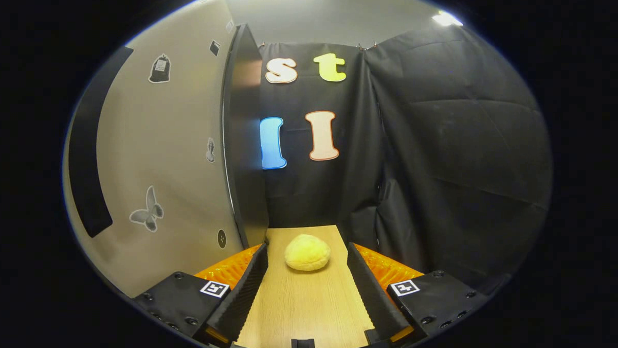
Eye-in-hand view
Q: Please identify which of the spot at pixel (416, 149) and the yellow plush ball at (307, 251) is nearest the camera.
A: the yellow plush ball at (307, 251)
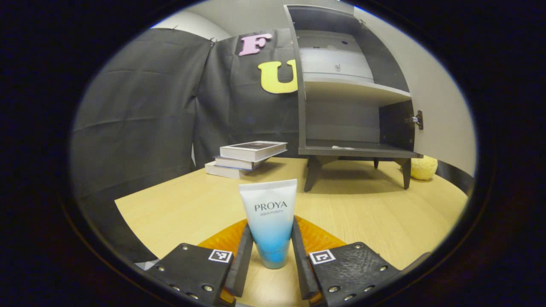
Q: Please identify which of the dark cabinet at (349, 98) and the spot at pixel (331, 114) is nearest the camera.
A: the dark cabinet at (349, 98)
